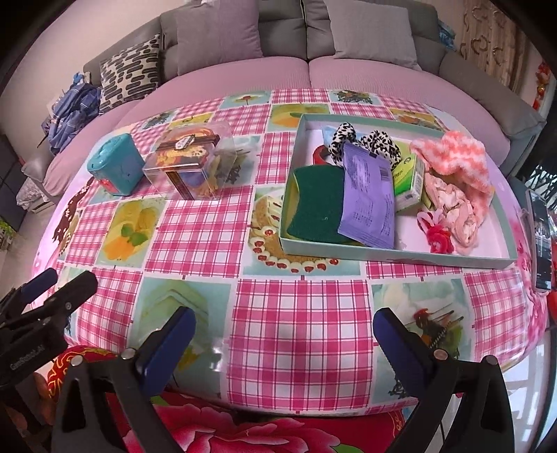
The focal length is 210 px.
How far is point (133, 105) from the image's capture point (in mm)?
688

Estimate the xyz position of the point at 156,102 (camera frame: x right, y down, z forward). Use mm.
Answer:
(-469, -532, 561)

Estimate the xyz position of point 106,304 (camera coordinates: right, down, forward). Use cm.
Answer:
(-22.7, 7.6, 19.8)

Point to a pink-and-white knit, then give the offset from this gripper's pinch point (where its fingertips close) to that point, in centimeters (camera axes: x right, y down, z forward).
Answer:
[452, 156], offset (20.0, -14.1, 4.8)

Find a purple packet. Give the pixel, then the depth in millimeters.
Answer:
[368, 198], 177 millimeters

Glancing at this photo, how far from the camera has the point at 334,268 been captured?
20.3 cm

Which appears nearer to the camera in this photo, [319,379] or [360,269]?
[319,379]

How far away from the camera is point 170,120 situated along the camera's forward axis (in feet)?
1.356

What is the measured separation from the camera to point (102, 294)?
0.675ft

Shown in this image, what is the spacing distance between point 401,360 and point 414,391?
0.017 metres

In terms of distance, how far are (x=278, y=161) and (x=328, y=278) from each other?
181mm

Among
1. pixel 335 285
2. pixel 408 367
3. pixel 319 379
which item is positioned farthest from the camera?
pixel 335 285

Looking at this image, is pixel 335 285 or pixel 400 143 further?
pixel 400 143

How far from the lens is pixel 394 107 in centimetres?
35.4

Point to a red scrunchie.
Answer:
(439,239)

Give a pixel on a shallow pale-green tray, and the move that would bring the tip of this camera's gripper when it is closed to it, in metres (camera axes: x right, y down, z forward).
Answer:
[393,257], offset (0.102, -0.026, 0.051)

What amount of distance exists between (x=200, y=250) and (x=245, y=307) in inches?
3.38

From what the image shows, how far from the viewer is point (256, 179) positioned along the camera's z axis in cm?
27.2

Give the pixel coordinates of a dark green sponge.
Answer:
(315, 202)

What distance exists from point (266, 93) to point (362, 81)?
1.039ft

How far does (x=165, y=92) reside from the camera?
607 mm

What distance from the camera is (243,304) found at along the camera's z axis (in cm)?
19.1
